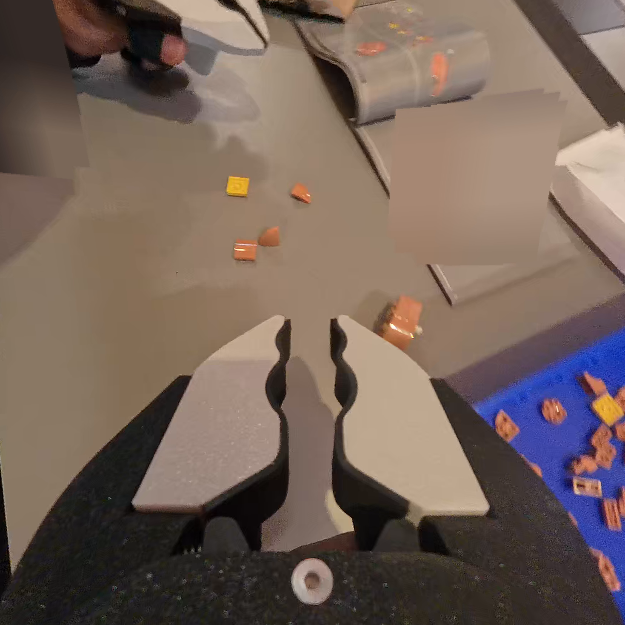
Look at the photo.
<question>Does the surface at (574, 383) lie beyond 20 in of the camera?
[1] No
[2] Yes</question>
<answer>[1] No</answer>
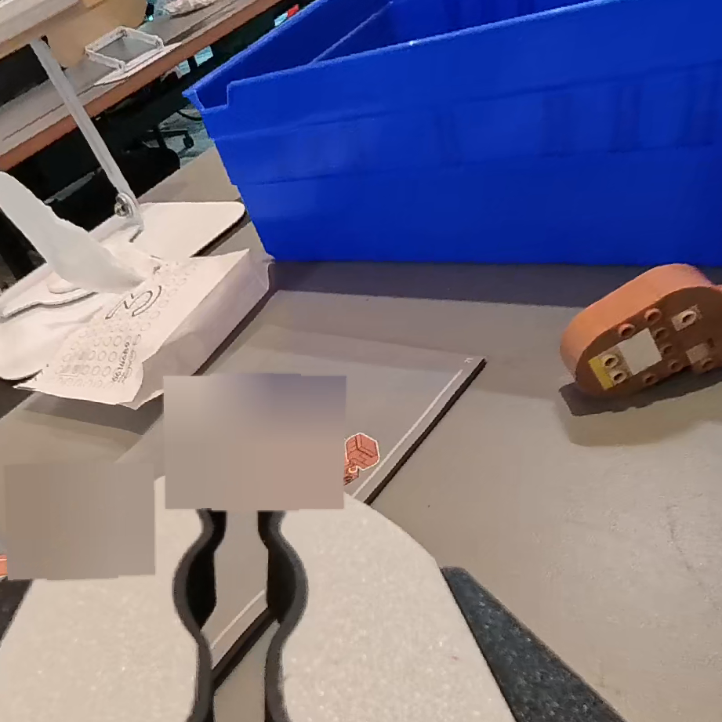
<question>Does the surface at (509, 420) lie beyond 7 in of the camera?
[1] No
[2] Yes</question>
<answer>[2] Yes</answer>
